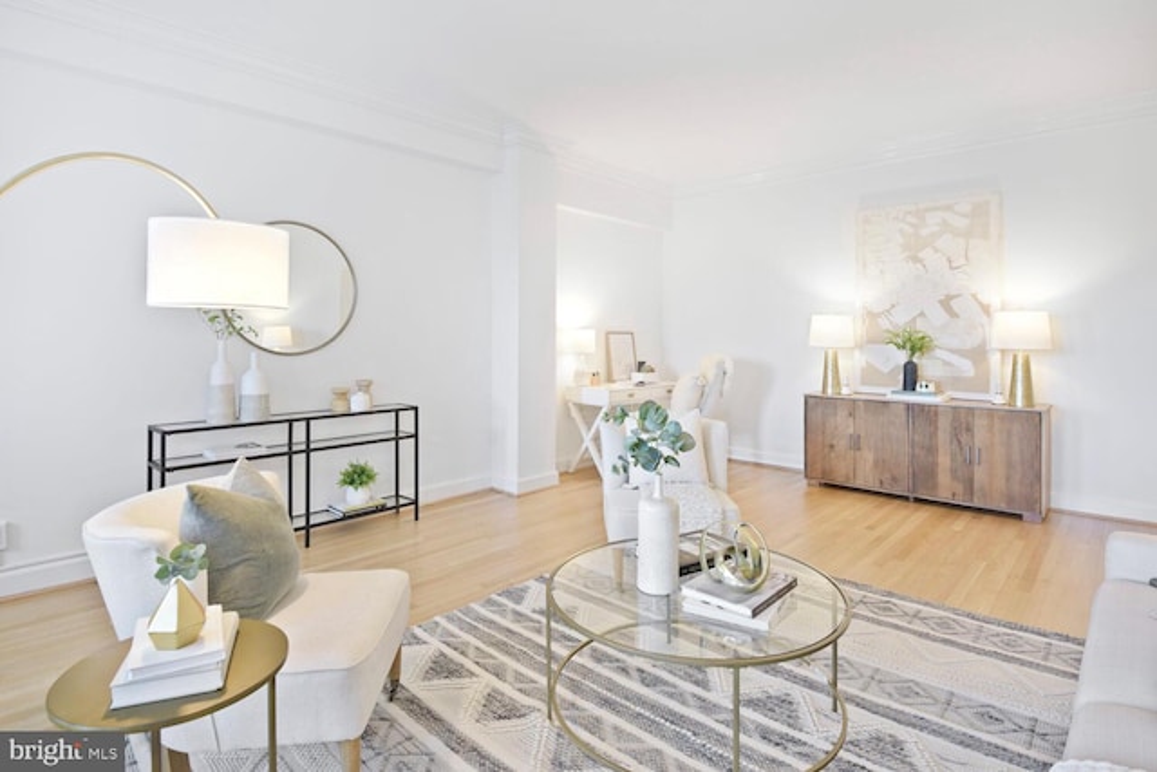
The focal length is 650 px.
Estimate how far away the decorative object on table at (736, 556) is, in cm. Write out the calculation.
Edges: (699, 557), (770, 558)
Actual span ≈ 20.4 cm
Span in pixels = √((770 - 699)² + (558 - 557)²) = 71 px
Distance from the camera = focal length × actual span / span in pixels = 650 × 20.4 / 71 = 186.8 cm
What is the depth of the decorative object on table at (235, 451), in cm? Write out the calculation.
Edges: (201, 455), (269, 447)
Actual span ≈ 35.5 cm
Span in pixels = √((269 - 201)² + (455 - 447)²) = 68 px
Distance from the camera = focal length × actual span / span in pixels = 650 × 35.5 / 68 = 339.3 cm
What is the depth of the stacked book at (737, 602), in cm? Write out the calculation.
Edges: (679, 585), (797, 585)
Actual span ≈ 31.9 cm
Span in pixels = 797 - 679 = 118 px
Distance from the camera = focal length × actual span / span in pixels = 650 × 31.9 / 118 = 175.7 cm
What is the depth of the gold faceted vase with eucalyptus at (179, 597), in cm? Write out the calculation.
Edges: (182, 542), (174, 650)
Actual span ≈ 20.6 cm
Span in pixels = √((182 - 174)² + (650 - 542)²) = 108 px
Distance from the camera = focal length × actual span / span in pixels = 650 × 20.6 / 108 = 124.0 cm
